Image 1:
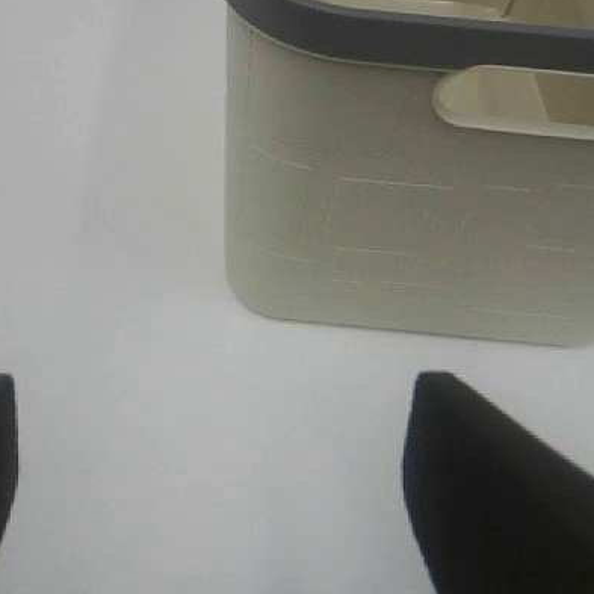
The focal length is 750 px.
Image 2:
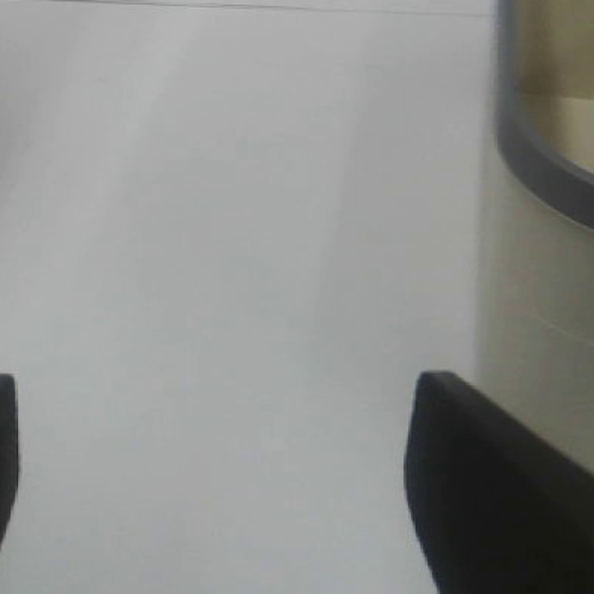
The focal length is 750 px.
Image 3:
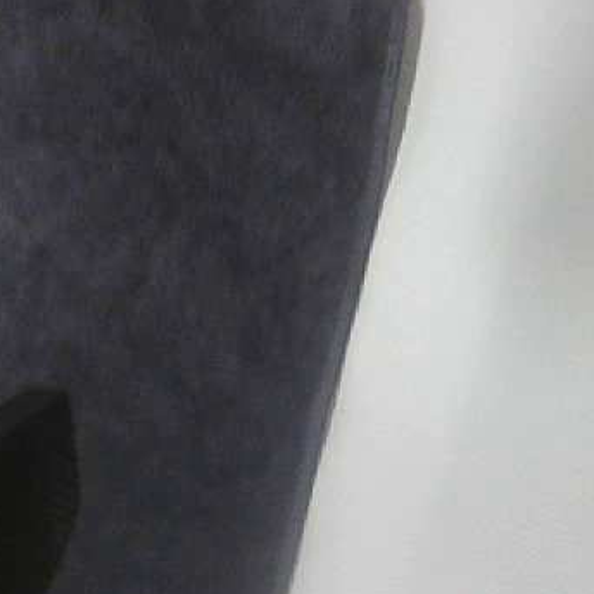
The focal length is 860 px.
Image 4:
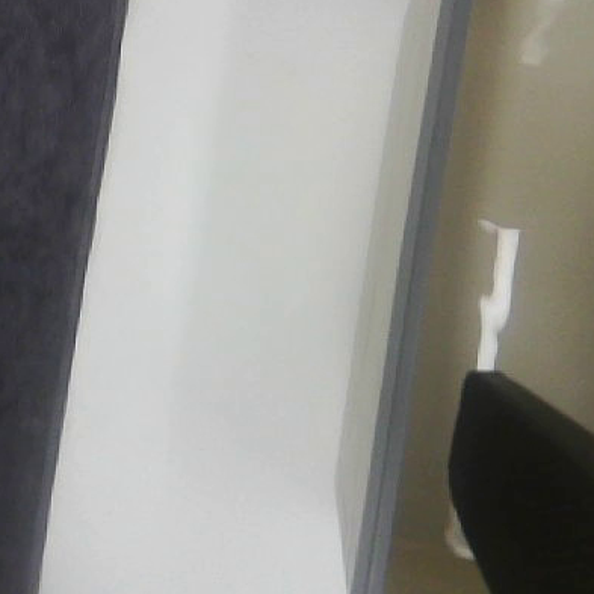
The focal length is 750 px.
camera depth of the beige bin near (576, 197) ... 41 centimetres.
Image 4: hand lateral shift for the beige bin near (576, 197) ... Right 20 centimetres.
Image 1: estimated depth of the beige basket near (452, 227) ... 33 centimetres.
